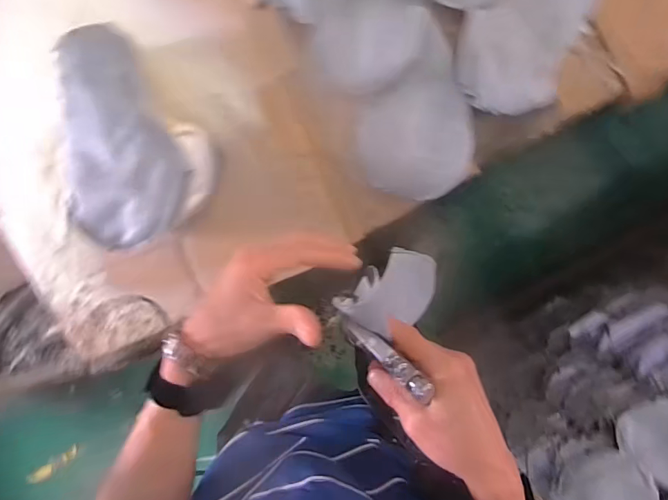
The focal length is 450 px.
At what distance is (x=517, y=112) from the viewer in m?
0.622

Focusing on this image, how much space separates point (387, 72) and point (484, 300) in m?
0.915

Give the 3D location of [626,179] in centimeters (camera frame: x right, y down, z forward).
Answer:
(85.5, -20.5, 125.9)

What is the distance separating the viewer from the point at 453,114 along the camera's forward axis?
2.077 ft

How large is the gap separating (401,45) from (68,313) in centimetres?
65.6

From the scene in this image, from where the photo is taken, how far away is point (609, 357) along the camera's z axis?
0.863 meters

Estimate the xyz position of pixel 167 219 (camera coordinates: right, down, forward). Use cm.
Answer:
(-19.8, -3.6, 54.5)

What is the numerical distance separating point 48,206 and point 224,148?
0.948 ft

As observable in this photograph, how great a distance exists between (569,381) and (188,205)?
77.2cm

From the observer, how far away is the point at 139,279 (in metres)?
0.729

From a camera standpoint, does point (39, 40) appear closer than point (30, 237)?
Yes

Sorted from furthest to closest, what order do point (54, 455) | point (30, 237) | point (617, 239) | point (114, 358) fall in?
point (54, 455) > point (617, 239) > point (114, 358) > point (30, 237)

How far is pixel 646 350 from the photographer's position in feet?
2.507

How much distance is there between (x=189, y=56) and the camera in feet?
2.075

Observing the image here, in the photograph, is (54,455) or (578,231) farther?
(54,455)

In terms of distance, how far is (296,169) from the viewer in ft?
2.165

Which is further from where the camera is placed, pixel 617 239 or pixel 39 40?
pixel 617 239

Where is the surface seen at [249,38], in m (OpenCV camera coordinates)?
(-0.117, -0.294, 0.627)

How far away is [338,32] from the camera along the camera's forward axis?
1.990 ft

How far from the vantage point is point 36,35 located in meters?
0.620

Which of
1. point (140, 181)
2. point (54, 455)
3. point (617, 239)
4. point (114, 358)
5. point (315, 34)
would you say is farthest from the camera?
point (54, 455)

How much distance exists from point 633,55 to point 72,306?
3.178 feet

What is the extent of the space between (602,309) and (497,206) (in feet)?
1.567
